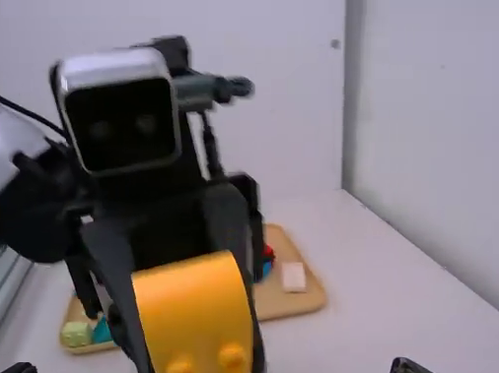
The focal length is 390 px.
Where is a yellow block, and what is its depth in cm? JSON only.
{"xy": [195, 317], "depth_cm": 11.7}
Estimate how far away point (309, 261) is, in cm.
64.7
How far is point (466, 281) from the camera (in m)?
0.57
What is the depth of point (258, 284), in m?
0.60
